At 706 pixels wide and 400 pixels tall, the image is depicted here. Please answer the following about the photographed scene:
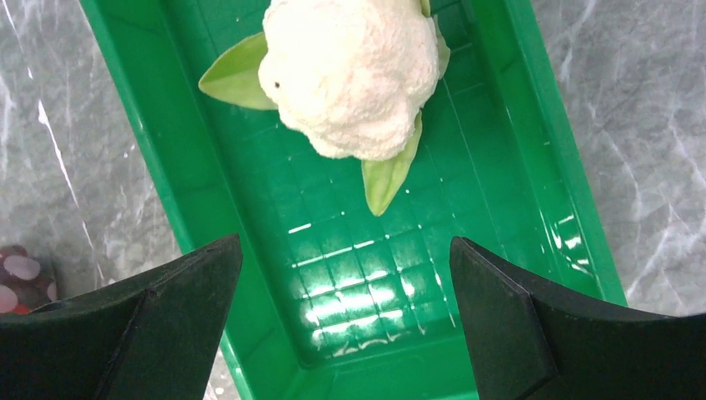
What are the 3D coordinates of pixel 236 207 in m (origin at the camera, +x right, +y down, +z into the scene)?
(-0.099, 0.008, 0.289)

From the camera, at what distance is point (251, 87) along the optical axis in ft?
0.807

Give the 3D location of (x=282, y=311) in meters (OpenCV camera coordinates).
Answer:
(-0.063, 0.093, 0.298)

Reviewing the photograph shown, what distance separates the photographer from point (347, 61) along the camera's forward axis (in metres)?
0.178

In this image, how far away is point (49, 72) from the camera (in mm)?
316

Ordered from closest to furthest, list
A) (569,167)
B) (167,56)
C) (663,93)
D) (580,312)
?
(580,312)
(569,167)
(663,93)
(167,56)

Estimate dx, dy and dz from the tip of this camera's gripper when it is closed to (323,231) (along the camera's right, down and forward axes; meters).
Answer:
(-0.022, 0.007, 0.133)

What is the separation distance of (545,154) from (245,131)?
21.2 cm

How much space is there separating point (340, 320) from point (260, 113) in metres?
0.175

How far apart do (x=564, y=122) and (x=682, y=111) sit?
0.351ft

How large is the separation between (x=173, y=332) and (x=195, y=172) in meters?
0.186

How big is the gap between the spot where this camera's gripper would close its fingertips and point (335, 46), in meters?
0.097

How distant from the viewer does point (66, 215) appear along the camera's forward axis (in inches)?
13.19

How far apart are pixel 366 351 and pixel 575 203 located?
7.45 inches

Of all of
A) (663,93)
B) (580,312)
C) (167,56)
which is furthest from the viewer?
(167,56)

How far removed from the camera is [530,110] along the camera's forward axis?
20.0cm

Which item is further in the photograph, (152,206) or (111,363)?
(152,206)

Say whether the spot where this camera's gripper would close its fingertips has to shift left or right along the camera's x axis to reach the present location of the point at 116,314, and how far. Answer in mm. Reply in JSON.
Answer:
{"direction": "left", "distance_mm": 44}

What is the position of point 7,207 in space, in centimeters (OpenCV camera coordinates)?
(-34.3, 0.9, 34.8)

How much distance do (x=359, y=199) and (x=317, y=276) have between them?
71mm

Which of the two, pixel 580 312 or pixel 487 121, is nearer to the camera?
pixel 580 312

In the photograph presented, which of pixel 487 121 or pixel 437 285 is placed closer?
pixel 487 121

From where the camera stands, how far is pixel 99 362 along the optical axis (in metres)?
0.069

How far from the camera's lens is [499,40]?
0.213m

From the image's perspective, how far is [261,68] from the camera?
8.71 inches

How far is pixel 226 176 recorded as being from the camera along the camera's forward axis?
0.287 metres

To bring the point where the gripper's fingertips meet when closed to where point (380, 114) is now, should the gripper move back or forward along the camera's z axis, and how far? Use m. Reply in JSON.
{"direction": "forward", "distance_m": 0.042}
